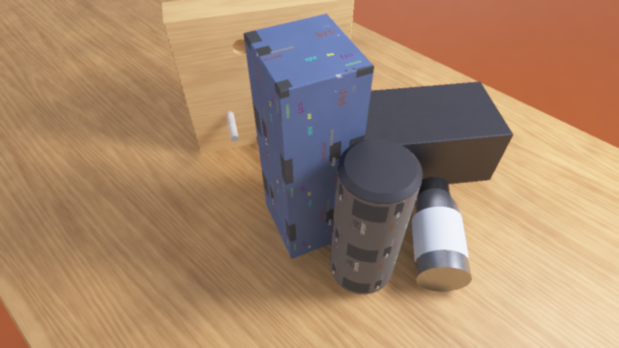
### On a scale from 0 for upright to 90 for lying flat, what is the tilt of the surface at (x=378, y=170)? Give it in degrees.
around 90°

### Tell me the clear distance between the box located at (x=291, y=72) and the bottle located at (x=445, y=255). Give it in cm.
around 5.2cm

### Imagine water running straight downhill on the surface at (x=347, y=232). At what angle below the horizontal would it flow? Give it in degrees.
around 90°

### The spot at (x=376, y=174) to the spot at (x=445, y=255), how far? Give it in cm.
around 11.2cm

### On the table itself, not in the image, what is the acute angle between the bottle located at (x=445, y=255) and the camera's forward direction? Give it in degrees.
around 5°

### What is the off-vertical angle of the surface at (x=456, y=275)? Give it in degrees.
around 0°

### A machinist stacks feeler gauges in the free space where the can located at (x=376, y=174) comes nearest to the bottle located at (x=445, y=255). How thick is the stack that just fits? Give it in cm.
around 1.6cm

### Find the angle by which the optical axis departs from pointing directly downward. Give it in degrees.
around 40°

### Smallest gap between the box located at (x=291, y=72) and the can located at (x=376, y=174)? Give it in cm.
around 0.4cm

